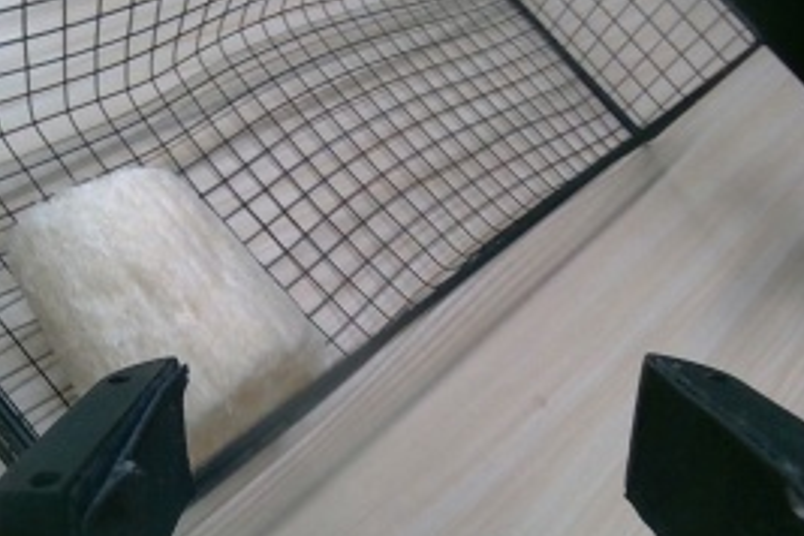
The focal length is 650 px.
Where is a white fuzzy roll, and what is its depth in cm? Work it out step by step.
Position in the image: (149, 287)
Edges: (57, 197), (251, 423)
Span in the image = √((251 - 57)² + (423 - 197)²) = 298 px
Physical span ≈ 8.2 cm
Distance from the camera = focal length × physical span / span in the image = 650 × 8.2 / 298 = 17.9 cm
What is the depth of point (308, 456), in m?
0.228
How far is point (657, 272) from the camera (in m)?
0.336
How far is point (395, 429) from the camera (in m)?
0.245
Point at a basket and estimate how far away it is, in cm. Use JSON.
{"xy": [380, 124], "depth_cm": 30.9}
